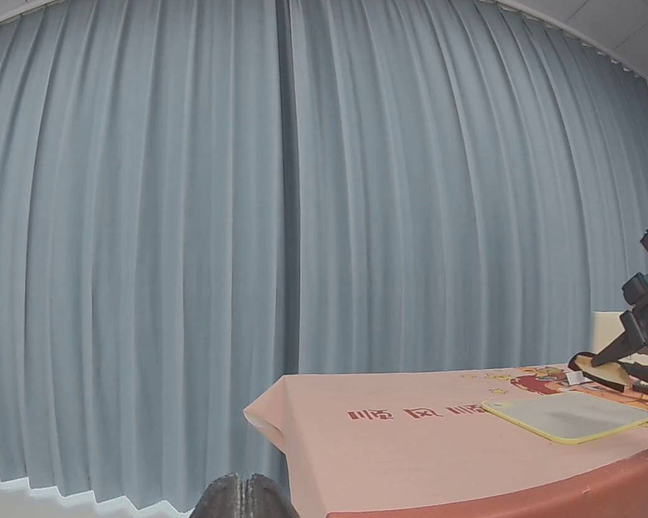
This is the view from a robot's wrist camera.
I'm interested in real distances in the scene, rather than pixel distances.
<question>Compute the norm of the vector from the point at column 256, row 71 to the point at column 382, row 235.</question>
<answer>~931 millimetres</answer>
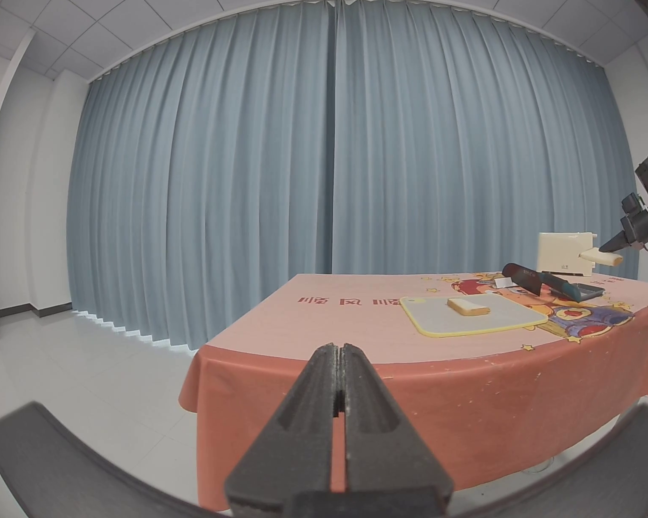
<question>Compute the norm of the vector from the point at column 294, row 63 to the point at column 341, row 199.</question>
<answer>~1043 millimetres</answer>
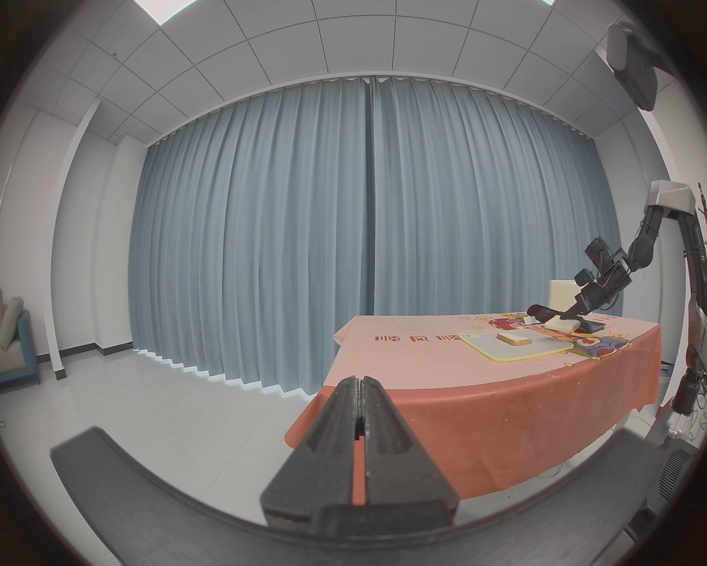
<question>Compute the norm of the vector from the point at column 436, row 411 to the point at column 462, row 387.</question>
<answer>~57 millimetres</answer>
